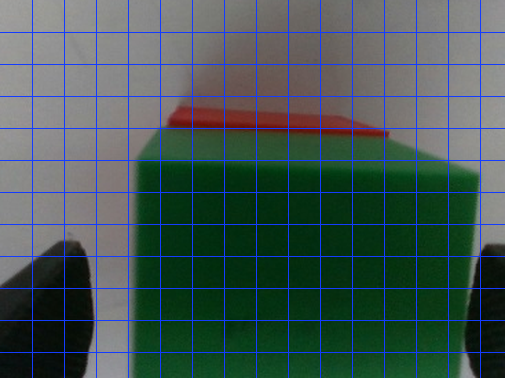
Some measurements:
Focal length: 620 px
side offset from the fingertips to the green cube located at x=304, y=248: right 0.4 cm
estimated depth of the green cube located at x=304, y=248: 10.1 cm
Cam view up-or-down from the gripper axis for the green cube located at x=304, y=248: up
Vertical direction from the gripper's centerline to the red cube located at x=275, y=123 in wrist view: up
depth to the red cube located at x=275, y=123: 16.8 cm
